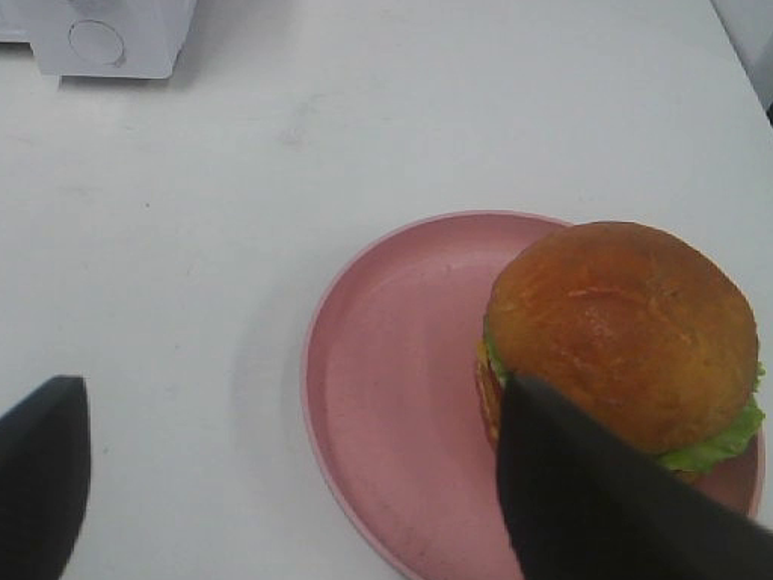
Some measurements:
Input: you're the gripper. is the burger at column 622, row 337 less than 0.4 m from your fingertips?
Output: yes
Input: how much to nudge the hand left or right for the pink plate at column 396, row 411
Tell me briefly.
Output: Should be 0.053 m right.
Input: From the tips of the fingers, how far forward along the approach axis is the pink plate at column 396, row 411? Tell me briefly.
Output: Around 0.210 m to go.
